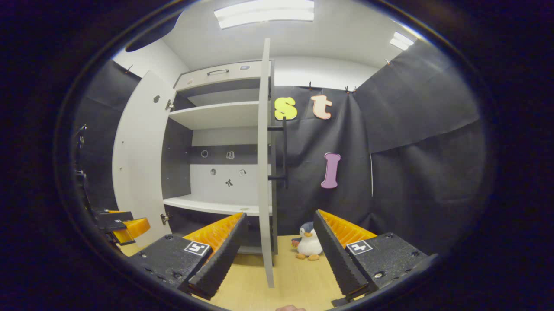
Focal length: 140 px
- the plush penguin at pixel (308,246) depth from viewpoint: 58.3 cm
- pixel (325,62) distance from lens: 112.2 cm
- d(the plush penguin at pixel (308,246), pixel (282,70)): 163.8 cm
- pixel (233,172) camera range: 75.4 cm
